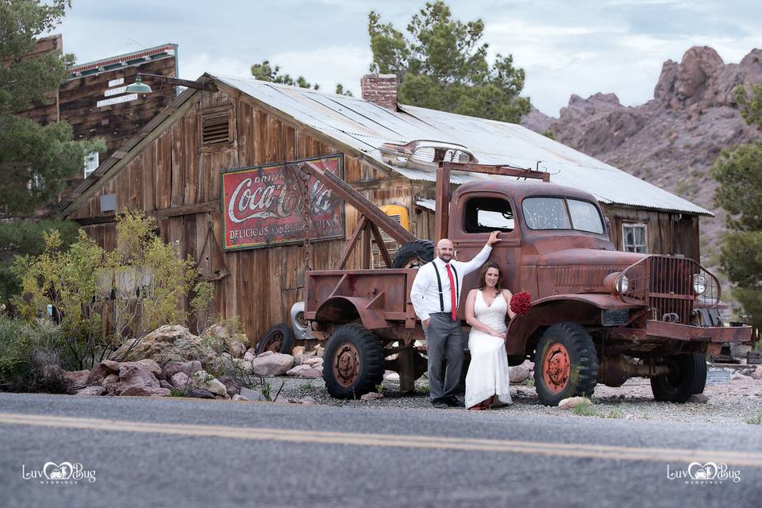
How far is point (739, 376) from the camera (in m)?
18.375
